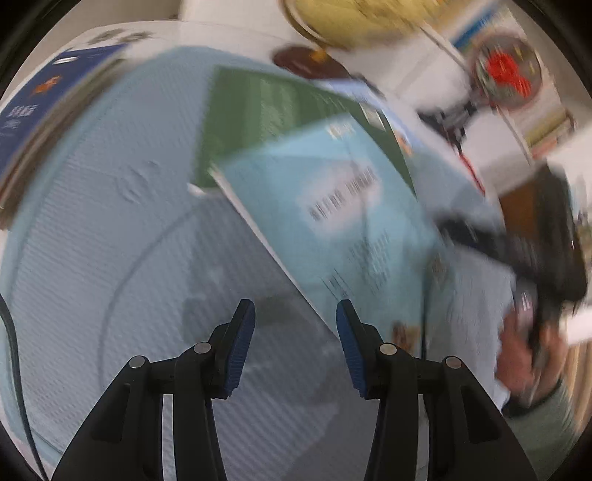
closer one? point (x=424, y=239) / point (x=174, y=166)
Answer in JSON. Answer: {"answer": "point (x=174, y=166)"}
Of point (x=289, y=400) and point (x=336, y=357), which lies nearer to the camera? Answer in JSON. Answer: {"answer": "point (x=289, y=400)"}
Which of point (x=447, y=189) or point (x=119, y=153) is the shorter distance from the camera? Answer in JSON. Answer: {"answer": "point (x=119, y=153)"}
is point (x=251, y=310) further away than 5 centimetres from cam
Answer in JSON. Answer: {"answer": true}
